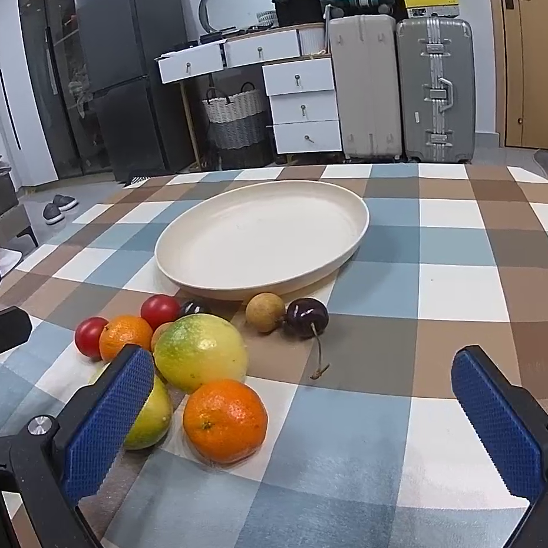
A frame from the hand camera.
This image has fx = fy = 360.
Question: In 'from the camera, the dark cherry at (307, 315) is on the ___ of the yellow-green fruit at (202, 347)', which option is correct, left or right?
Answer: right

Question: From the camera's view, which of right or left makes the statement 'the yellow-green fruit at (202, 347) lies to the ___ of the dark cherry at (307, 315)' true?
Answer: left

